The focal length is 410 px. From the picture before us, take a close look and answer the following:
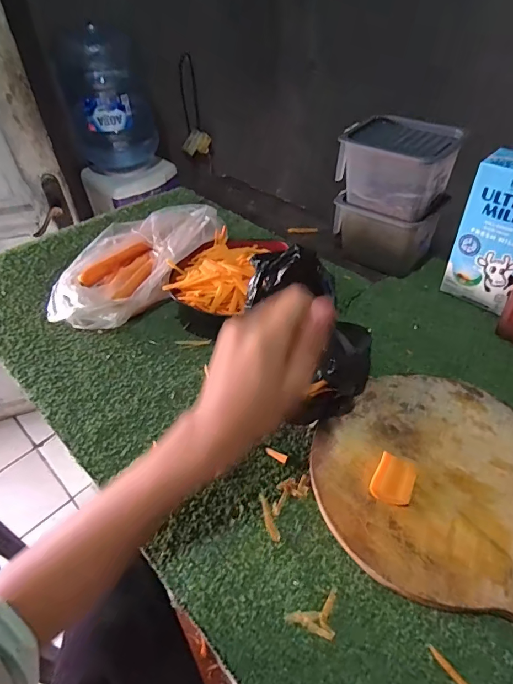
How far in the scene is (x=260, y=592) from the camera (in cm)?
35.1

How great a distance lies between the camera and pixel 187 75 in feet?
5.715

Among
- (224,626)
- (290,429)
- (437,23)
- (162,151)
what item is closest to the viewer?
(224,626)

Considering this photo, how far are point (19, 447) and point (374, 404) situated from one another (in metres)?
1.636

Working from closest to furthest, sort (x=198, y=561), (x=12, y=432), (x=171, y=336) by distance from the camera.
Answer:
(x=198, y=561)
(x=171, y=336)
(x=12, y=432)

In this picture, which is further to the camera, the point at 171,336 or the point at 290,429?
the point at 171,336

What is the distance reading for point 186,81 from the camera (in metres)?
1.753

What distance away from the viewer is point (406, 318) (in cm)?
59.5

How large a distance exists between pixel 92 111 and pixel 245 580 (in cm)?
140.6

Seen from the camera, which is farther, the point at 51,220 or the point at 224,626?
the point at 51,220

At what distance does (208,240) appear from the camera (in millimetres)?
638

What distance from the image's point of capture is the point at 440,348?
1.806ft

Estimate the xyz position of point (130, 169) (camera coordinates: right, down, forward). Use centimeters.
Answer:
(-44.9, -61.5, 147.1)

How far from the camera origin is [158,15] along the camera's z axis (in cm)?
159.5

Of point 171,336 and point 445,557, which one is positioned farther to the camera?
point 171,336

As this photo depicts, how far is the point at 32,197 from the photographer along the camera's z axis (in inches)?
47.37

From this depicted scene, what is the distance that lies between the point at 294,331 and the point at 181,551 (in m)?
0.241

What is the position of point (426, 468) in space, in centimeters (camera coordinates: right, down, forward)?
(16.9, 12.5, 40.9)

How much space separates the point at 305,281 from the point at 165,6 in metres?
1.762

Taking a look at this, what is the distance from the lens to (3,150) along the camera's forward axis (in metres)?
1.116

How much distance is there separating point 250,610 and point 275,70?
7.649ft

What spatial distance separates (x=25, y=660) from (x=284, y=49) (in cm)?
239.2

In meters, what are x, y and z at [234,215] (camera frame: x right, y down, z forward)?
(-0.045, -0.252, 0.825)
